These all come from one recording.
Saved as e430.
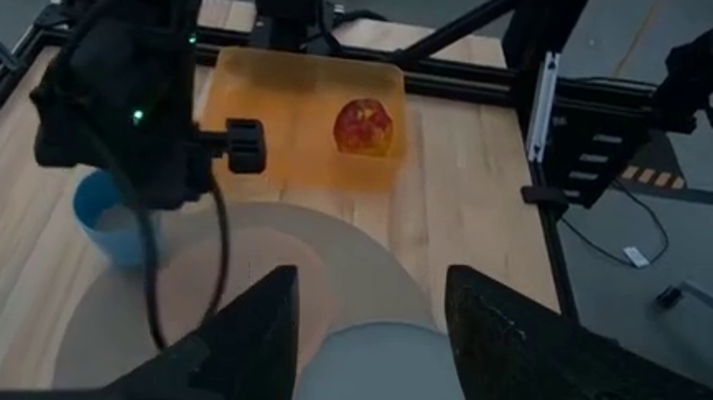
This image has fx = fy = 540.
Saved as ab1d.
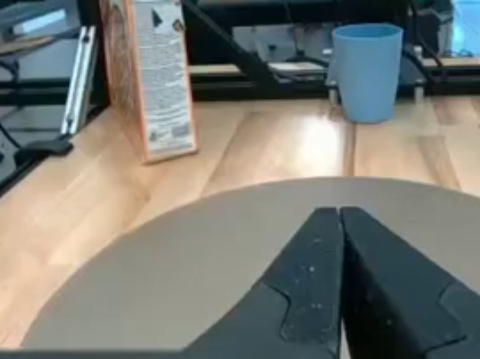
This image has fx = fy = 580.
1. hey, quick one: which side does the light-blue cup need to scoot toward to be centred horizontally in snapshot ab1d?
left
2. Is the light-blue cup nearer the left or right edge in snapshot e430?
left
